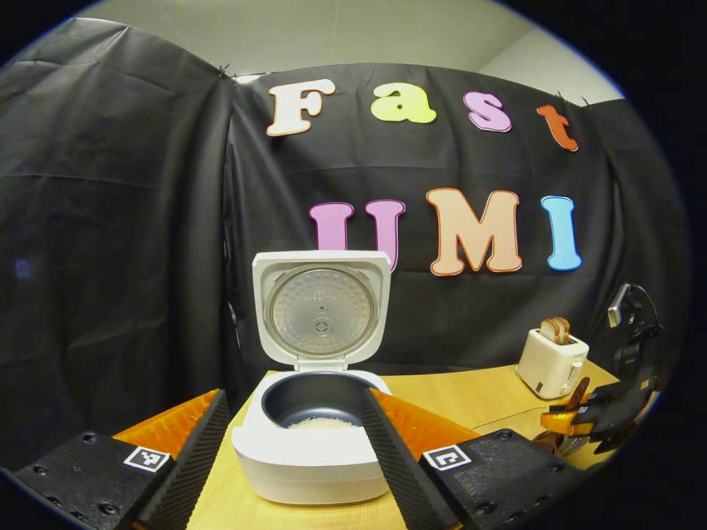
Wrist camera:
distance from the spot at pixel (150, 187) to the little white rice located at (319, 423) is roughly 729 mm
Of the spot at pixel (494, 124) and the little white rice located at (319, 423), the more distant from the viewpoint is the spot at pixel (494, 124).
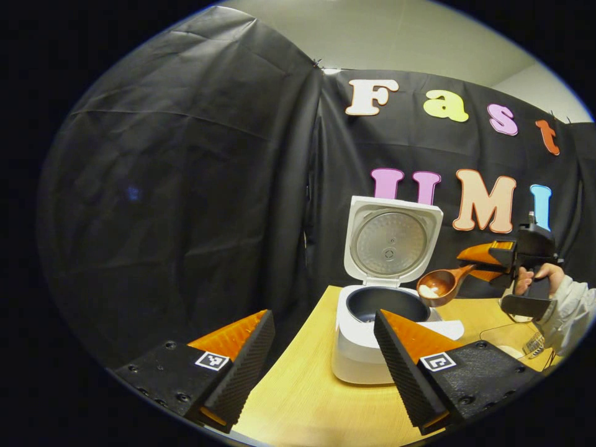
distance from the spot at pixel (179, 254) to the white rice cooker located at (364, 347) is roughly 441 mm
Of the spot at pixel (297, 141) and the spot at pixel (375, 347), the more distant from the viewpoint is the spot at pixel (297, 141).
